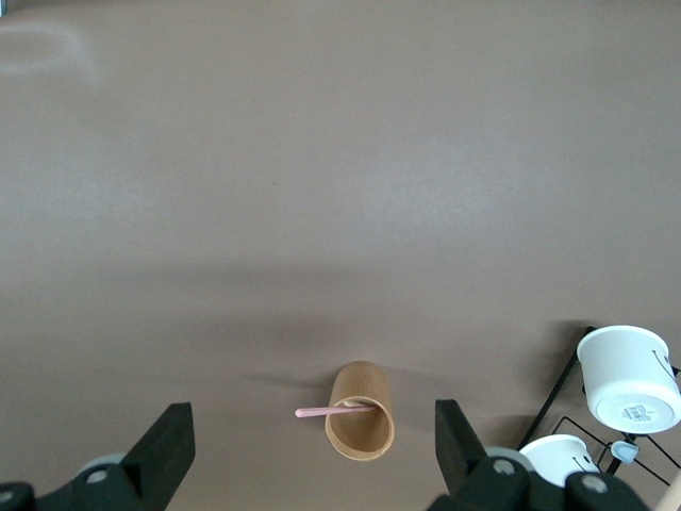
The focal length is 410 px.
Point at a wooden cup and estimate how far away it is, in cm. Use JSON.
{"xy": [363, 435], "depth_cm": 52.3}
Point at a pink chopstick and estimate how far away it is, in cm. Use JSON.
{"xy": [334, 410], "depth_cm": 47.9}
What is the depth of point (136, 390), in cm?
62.7
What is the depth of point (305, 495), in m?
0.62
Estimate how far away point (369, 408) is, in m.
0.54
